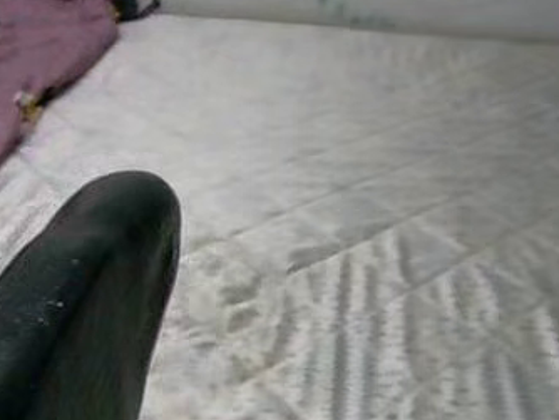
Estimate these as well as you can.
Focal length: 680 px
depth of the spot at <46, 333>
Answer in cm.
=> 6.6 centimeters.
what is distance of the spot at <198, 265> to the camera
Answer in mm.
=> 715 millimeters.
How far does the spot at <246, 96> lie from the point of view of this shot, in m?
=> 1.070 meters.
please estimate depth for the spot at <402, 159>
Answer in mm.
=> 907 millimeters.
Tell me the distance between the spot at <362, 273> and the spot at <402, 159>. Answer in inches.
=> 10.1 inches.
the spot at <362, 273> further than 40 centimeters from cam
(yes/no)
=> Yes.
